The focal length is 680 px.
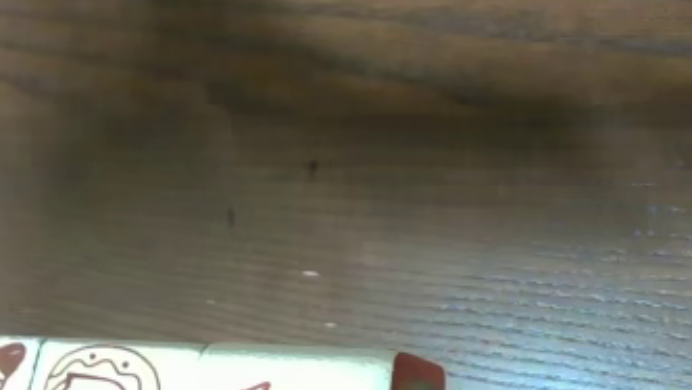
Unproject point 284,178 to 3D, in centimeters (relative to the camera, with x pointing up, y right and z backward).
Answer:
(0.5, -1.9, -22.8)

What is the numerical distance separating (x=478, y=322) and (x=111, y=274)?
151 millimetres

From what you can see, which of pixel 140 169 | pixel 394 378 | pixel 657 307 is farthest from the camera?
pixel 140 169

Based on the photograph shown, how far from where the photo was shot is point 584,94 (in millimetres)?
176

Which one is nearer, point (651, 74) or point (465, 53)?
point (651, 74)

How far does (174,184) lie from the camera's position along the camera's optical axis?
0.254 m

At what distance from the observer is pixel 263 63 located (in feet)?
0.766

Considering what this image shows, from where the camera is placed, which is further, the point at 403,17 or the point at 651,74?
the point at 403,17

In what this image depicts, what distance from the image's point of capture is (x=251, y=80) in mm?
236

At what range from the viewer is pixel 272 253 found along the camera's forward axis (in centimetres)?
23.0

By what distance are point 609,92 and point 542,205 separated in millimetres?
35

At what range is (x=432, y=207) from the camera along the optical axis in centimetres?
19.9

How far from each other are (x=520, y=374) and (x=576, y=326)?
0.070 feet

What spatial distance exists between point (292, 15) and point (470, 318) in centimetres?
11.4

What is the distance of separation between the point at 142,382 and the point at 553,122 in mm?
127

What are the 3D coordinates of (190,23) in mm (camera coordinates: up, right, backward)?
(61, -55, -252)

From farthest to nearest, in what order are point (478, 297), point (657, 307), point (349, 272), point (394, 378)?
1. point (349, 272)
2. point (478, 297)
3. point (657, 307)
4. point (394, 378)

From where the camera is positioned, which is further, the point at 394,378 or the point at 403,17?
the point at 403,17

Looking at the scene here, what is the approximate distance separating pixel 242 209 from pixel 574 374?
0.400ft

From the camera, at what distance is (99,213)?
0.275 meters

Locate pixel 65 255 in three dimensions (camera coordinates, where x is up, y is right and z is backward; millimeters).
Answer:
(-25, -111, -286)

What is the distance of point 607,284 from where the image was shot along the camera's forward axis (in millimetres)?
171

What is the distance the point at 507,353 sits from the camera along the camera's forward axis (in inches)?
7.32
